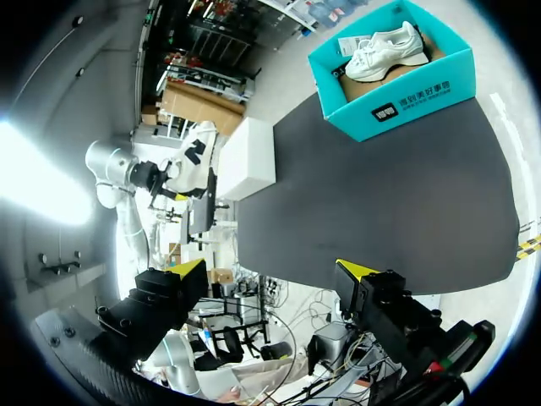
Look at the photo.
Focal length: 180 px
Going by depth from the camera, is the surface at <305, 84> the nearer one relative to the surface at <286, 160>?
no

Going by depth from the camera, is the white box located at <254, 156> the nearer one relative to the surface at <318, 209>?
no

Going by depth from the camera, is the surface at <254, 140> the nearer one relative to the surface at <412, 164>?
no

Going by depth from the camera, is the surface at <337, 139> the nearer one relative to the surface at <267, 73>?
yes

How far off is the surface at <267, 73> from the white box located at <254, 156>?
2945 millimeters

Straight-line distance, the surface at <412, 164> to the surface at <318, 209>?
323 millimeters

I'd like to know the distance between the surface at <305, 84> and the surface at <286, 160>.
1694 millimeters

